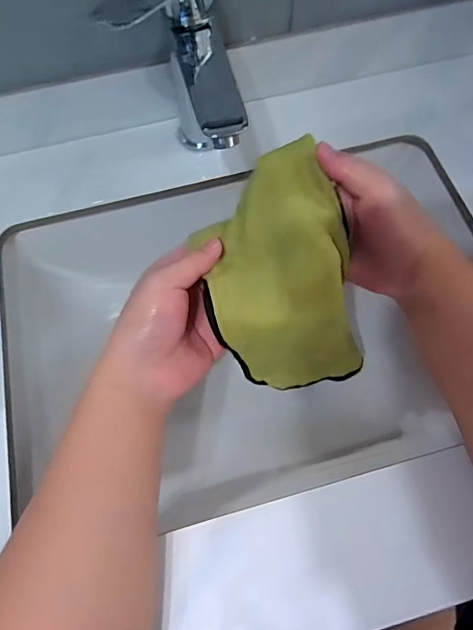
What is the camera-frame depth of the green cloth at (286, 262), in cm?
38.4
